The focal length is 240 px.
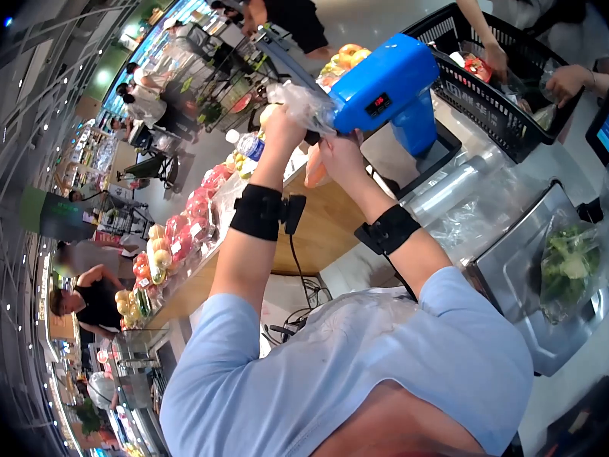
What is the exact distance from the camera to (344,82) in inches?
14.45

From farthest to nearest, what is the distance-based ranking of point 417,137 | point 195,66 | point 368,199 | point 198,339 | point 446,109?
point 195,66, point 446,109, point 417,137, point 368,199, point 198,339

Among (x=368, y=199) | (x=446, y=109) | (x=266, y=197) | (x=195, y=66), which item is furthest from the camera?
(x=195, y=66)

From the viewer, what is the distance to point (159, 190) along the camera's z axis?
4.00m

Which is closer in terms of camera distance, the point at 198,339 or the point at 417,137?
the point at 198,339

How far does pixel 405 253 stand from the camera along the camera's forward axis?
0.38 m

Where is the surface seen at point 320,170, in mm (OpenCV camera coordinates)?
(31, -111, 441)

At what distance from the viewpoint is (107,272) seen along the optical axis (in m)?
1.56

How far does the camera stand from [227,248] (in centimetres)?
34.8

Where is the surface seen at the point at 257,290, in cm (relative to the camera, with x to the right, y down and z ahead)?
(-7.3, 9.6, 34.8)

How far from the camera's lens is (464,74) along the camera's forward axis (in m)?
0.36

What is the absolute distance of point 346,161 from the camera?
40.3 cm

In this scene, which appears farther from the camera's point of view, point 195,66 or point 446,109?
point 195,66

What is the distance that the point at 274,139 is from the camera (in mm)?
357

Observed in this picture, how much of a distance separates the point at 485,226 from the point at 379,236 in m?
0.31

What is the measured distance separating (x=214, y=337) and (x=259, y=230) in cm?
17.5

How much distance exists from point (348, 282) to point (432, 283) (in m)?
1.25

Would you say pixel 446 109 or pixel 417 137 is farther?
pixel 446 109

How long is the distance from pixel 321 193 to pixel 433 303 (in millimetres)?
630

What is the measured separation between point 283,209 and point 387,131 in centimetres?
41.8

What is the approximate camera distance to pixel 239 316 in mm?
279

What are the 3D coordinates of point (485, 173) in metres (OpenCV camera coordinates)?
(0.461, -0.137, 0.455)

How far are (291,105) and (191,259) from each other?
31.49 inches
